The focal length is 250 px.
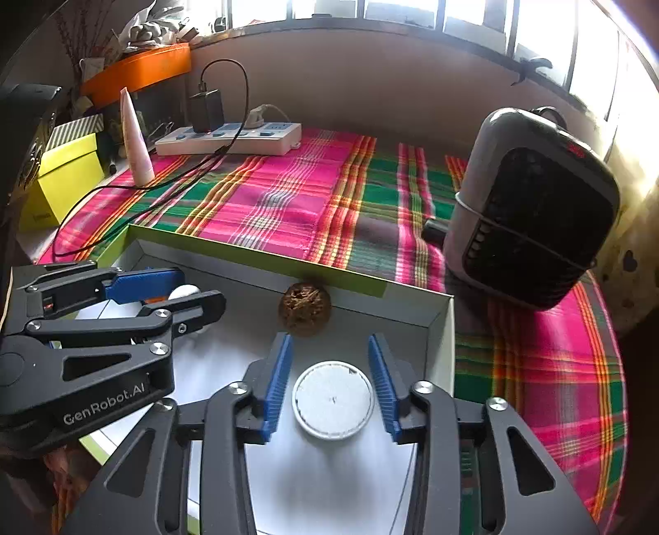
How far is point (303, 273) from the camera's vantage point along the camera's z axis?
0.464 ft

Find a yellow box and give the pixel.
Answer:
(61, 176)

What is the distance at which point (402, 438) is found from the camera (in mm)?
64

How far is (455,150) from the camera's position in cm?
38.0

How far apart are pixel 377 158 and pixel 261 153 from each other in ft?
0.51

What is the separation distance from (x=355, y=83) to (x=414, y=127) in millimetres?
135

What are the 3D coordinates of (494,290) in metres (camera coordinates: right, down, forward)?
(0.120, 0.010, 0.154)

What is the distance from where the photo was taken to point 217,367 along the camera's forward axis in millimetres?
129

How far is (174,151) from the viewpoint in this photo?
1.063 feet

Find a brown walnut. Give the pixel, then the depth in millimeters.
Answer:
(304, 309), 129 millimeters

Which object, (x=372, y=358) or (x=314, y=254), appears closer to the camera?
(x=372, y=358)

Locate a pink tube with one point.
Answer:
(136, 142)

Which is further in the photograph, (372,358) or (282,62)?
(282,62)

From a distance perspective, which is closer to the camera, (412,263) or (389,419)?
(389,419)

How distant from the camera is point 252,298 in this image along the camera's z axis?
0.16 m

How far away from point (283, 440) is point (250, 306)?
84 millimetres

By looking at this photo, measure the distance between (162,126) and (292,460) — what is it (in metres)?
0.61

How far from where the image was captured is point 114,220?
0.716ft

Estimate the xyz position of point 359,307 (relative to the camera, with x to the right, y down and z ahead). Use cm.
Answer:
(1.9, 1.9, 14.9)

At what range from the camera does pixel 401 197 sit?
247 mm
